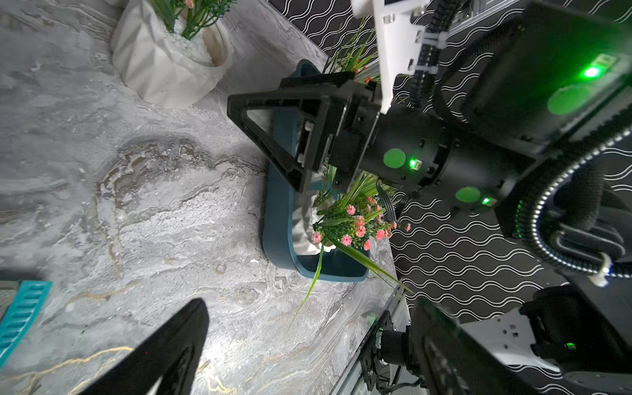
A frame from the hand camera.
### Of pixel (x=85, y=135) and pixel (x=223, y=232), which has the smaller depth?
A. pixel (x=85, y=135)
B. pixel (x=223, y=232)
A. pixel (x=85, y=135)

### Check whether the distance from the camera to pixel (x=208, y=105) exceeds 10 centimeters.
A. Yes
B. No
A. Yes

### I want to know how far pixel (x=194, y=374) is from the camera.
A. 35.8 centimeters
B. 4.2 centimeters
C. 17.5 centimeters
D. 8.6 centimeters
D. 8.6 centimeters

